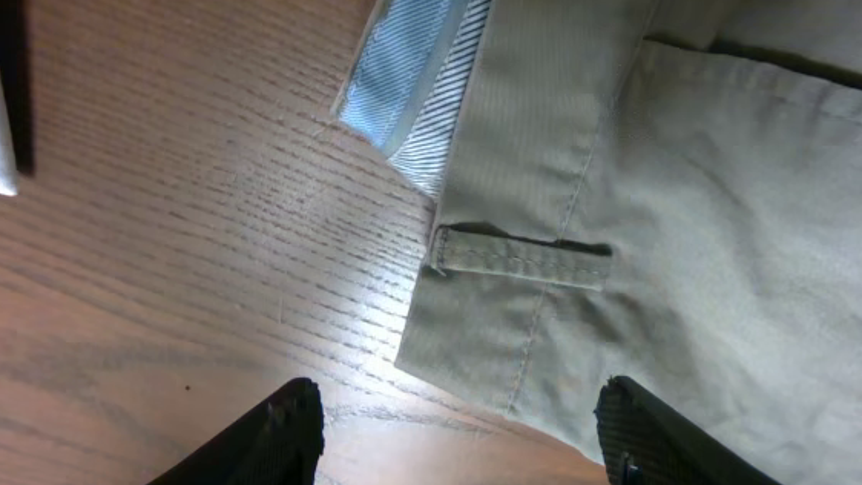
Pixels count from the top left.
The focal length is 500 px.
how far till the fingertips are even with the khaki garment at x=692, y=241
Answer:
around 8.9 centimeters
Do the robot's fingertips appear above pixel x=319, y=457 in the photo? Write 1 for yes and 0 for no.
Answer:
1
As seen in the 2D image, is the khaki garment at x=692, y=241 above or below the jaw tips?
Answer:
above
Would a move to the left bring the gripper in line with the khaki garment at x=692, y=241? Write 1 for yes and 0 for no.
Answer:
0
